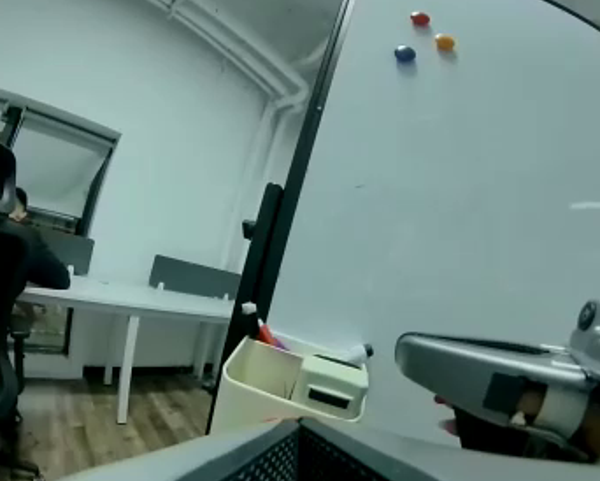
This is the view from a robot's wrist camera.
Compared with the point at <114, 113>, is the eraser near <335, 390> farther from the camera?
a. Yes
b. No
b
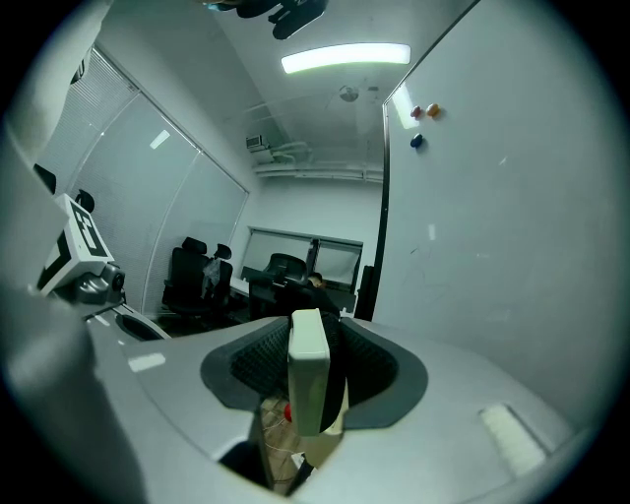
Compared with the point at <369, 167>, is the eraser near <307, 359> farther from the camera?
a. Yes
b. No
b
